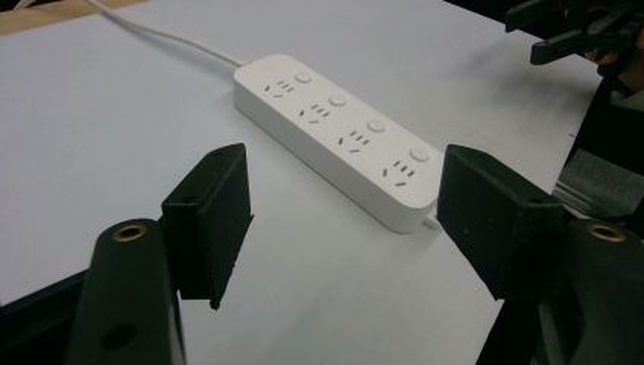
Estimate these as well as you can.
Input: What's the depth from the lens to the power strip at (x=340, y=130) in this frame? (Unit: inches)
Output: 10.2
